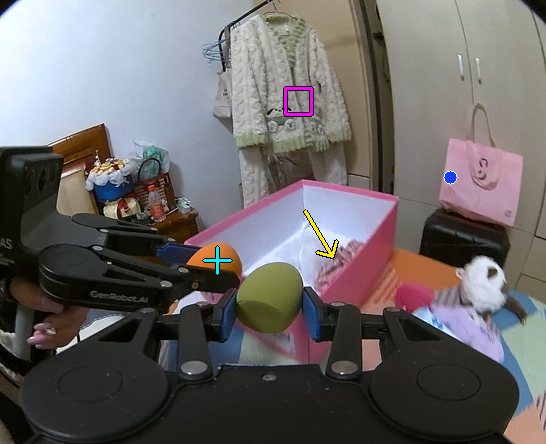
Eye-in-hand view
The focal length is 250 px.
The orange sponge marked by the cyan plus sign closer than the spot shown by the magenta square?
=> Yep.
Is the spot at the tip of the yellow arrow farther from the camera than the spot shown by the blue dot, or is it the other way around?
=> That's the spot shown by the blue dot.
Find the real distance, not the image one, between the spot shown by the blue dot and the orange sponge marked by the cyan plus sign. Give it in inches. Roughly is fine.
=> Looks like 36 inches.
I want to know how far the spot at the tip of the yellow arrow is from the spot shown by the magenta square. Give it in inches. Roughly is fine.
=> Close to 34 inches.
